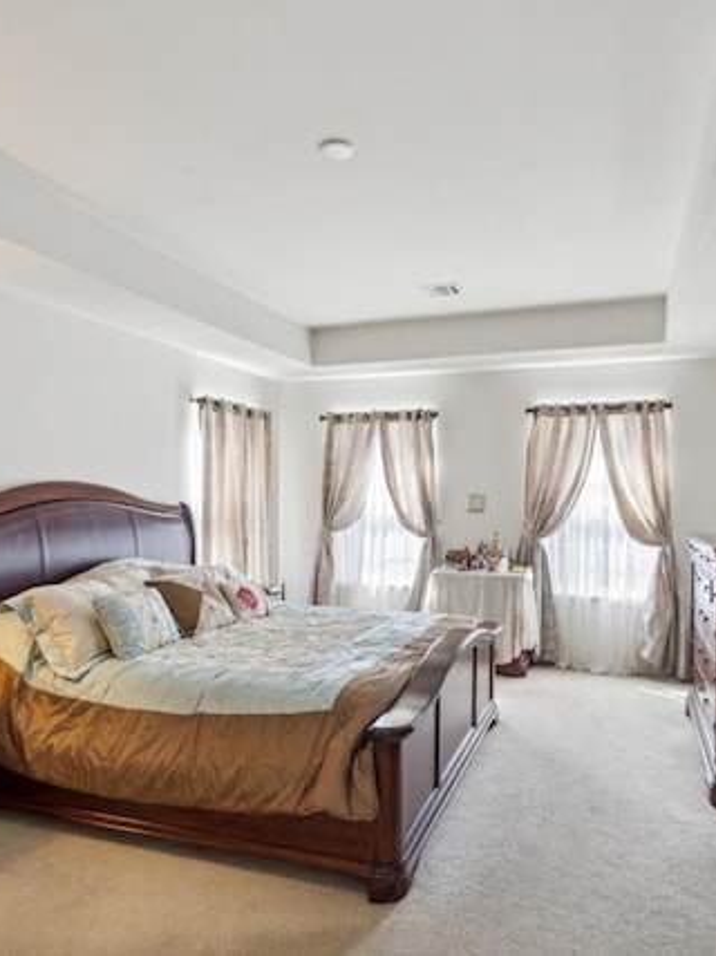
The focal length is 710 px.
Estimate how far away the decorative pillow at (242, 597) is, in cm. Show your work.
Opposite edges: (226, 568), (257, 617)
Actual span ≈ 34.8 cm
Span in pixels = √((257 − 226)² + (617 − 568)²) = 58 px
Depth = focal length × actual span / span in pixels = 710 × 34.8 / 58 = 426.0 cm
